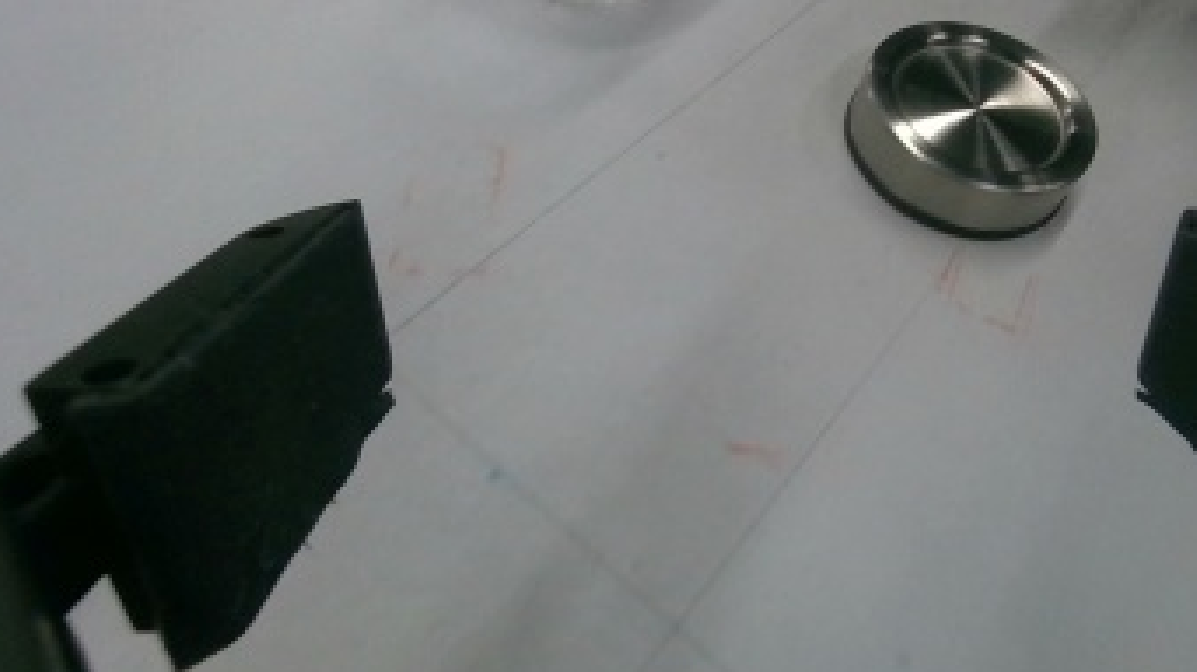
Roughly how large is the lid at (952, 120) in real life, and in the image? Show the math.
Actual span ≈ 6.6 cm
Endpoints: (867, 78), (1077, 183)
Span in pixels = √((1077 − 867)² + (183 − 78)²) = 235 px
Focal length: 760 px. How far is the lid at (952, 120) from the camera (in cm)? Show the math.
Distance from the camera = focal length × actual span ÷ span in pixels = 760 × 6.6 ÷ 235 = 21.3 cm
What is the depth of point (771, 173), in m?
0.22
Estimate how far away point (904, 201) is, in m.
0.22
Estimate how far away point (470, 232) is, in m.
0.20
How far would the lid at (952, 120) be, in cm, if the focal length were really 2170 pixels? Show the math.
Distance from the camera = focal length × actual span ÷ span in pixels = 2170 × 6.6 ÷ 235 = 60.9 cm
